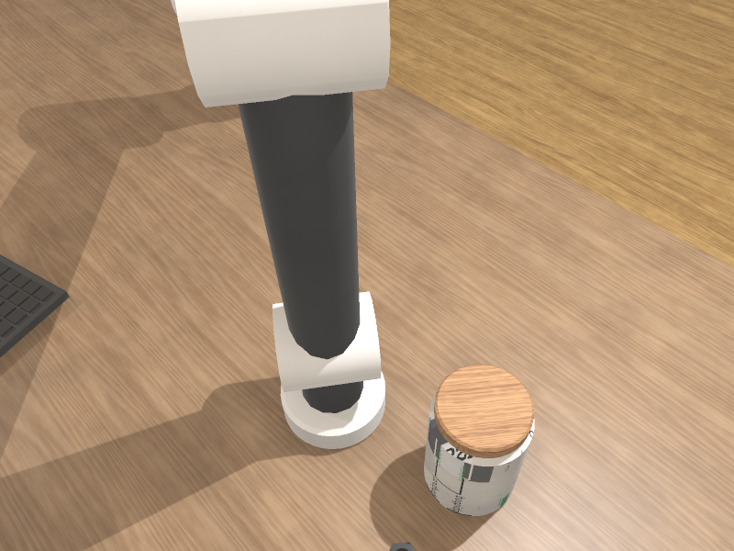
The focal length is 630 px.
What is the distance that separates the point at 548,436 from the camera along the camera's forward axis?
62.0cm

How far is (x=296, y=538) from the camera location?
1.846ft

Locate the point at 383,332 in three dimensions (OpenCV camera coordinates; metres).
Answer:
(0.018, 0.064, 0.706)

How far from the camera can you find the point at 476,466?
0.49 m

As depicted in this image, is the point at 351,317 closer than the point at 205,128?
Yes

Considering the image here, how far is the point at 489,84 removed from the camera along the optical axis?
8.777 feet

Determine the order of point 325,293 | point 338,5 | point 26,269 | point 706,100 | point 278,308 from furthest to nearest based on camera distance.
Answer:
point 706,100 → point 26,269 → point 278,308 → point 325,293 → point 338,5

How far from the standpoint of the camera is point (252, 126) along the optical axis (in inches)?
12.72

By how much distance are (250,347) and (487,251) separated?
0.31 m

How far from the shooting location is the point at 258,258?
2.574 feet

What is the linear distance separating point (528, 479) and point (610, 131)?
7.049 feet

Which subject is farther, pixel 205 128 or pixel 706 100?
pixel 706 100

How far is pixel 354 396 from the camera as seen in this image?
60.0cm

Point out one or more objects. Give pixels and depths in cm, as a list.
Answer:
- jar (477, 438): 48.0 cm

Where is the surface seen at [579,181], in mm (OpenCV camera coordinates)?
(760, -336, 2263)

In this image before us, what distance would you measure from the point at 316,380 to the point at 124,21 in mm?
955

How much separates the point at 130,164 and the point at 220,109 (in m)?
0.17

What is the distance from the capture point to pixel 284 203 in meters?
0.36
